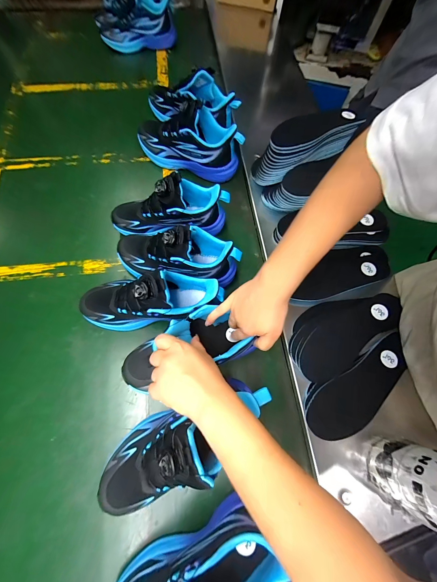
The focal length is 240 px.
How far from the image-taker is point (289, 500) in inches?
7.37

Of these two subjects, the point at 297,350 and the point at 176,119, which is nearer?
the point at 297,350

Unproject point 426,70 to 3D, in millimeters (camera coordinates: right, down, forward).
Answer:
(534, -572, 635)

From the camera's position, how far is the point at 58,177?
1.860ft

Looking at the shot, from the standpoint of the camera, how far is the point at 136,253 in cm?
43.9

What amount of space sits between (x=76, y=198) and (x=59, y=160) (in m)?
0.142

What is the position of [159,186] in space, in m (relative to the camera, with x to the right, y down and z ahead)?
(-0.103, -0.180, 0.404)

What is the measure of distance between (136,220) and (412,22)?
2.850ft

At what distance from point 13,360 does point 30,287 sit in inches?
5.45

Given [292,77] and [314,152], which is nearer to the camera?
[314,152]

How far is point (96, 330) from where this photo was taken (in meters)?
0.431

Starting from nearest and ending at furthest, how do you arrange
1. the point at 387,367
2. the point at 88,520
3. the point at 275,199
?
the point at 88,520 → the point at 387,367 → the point at 275,199

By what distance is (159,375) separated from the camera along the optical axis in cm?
27.4

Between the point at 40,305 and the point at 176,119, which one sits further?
the point at 176,119

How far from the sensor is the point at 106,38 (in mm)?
769

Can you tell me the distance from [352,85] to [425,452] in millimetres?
1320

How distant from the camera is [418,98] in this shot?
212mm

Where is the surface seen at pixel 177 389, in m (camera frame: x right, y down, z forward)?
(-0.045, 0.106, 0.260)

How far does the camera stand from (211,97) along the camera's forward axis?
1.878ft

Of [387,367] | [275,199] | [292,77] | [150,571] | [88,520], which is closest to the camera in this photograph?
[150,571]

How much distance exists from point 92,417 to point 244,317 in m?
0.292

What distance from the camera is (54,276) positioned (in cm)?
46.8

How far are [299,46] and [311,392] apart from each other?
1.464 metres
